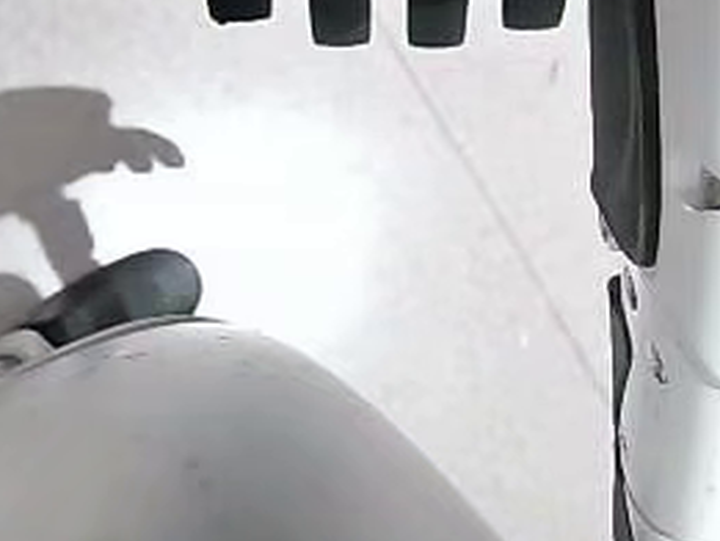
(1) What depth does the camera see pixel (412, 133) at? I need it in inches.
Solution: Estimated at 28.4 inches.
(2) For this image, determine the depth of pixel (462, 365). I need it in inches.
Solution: About 31.1 inches.
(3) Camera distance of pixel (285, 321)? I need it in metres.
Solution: It's roughly 0.733 metres from the lens.
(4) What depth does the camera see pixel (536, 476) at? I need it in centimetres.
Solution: The camera is 84.0 centimetres from pixel (536, 476).
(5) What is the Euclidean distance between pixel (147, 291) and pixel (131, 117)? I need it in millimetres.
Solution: Roughly 127 millimetres.
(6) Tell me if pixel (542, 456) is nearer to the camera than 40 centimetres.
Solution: no
